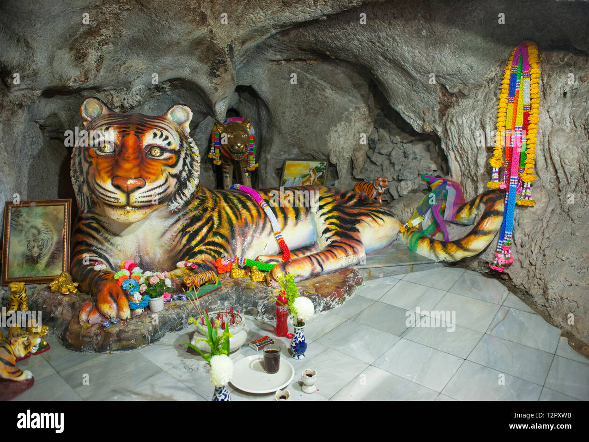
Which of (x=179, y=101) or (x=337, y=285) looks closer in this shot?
(x=337, y=285)

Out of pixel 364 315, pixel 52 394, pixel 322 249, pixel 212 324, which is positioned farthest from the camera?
pixel 322 249

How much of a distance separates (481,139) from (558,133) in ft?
2.61

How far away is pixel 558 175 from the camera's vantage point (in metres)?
4.06

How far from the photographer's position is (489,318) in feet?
12.2

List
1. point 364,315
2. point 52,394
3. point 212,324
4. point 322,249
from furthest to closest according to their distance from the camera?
point 322,249, point 364,315, point 212,324, point 52,394

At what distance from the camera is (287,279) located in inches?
128

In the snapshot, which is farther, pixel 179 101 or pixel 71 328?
pixel 179 101

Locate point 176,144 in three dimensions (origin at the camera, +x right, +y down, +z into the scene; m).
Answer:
(-1.07, -0.69, 3.70)

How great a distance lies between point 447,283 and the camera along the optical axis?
4431mm

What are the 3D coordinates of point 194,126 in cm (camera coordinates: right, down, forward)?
(-139, -131, 570)

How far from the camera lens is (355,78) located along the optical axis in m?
6.04

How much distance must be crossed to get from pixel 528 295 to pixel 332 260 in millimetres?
2010

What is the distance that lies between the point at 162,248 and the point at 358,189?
3.38 meters

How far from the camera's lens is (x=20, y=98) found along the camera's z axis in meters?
3.73

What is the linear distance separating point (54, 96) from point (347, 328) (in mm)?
3684

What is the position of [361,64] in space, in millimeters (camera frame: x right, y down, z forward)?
(899, -2089, 5469)

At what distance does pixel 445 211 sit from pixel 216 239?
2.79m

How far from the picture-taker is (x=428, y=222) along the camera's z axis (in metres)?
5.17

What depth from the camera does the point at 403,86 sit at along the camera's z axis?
206 inches

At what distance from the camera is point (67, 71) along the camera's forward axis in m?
3.82

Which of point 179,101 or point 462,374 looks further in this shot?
point 179,101

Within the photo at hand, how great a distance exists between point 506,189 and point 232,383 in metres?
3.48
